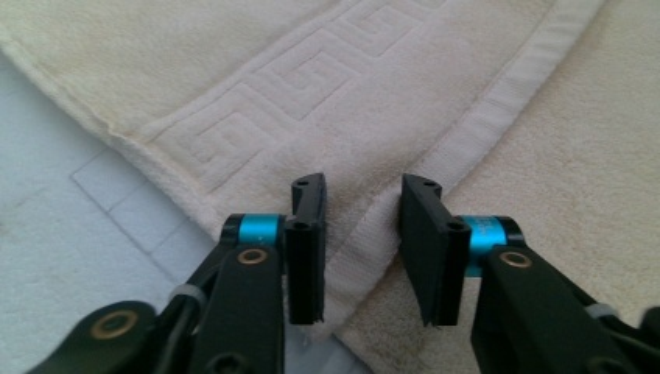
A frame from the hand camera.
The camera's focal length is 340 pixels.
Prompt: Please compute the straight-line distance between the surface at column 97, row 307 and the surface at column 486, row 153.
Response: 142 mm

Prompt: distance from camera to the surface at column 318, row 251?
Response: 72 mm

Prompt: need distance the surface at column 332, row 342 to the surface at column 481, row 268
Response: 45 mm

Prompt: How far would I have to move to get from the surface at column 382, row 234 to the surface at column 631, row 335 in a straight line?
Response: 54 mm

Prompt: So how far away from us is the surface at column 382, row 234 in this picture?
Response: 95 mm

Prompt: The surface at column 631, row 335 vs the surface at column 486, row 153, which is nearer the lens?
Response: The surface at column 631, row 335

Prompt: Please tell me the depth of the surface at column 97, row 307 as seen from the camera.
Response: 100 mm

